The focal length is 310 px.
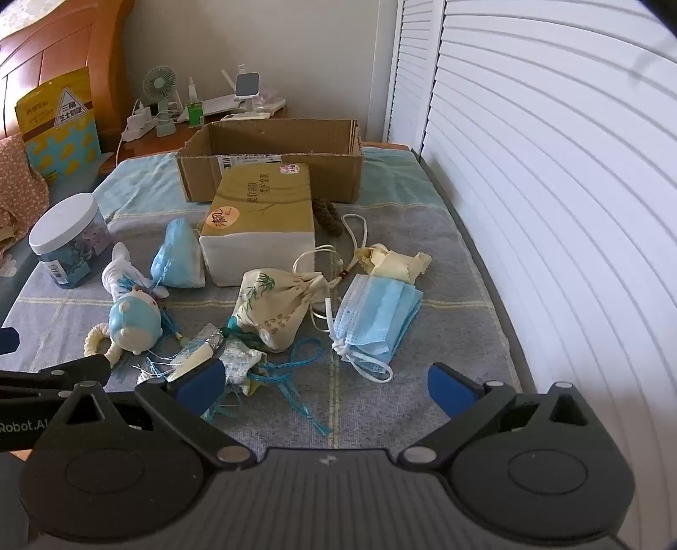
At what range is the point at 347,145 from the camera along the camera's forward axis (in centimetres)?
43.7

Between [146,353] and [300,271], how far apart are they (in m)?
0.151

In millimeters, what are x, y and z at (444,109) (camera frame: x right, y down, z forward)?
(180, -279, 404)

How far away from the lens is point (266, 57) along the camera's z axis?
0.787 metres

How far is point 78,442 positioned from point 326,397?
180 mm

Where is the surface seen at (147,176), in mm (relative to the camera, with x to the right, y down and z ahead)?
(-304, -194, 445)

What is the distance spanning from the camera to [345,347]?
0.212 metres

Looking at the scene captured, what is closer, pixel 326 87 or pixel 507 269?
pixel 507 269

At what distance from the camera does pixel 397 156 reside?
482 millimetres

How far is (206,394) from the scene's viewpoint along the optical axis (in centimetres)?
10.6

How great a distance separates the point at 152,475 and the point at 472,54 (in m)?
0.468

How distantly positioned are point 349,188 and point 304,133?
0.143 m

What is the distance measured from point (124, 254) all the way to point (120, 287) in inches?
2.31

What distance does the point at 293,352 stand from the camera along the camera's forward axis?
0.774ft

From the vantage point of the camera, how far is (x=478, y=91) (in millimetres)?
296

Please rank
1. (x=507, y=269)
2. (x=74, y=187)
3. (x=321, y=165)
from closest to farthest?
(x=507, y=269) → (x=321, y=165) → (x=74, y=187)

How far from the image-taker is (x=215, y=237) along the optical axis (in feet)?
0.787

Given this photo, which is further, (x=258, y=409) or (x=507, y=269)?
(x=507, y=269)

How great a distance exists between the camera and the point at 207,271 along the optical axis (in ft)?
0.955

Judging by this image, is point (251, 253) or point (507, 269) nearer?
point (251, 253)

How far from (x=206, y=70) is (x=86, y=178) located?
51.7 centimetres

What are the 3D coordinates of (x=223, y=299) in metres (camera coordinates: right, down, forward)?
(-0.092, 0.008, 0.270)

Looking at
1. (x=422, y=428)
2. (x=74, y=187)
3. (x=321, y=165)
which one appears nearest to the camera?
(x=422, y=428)
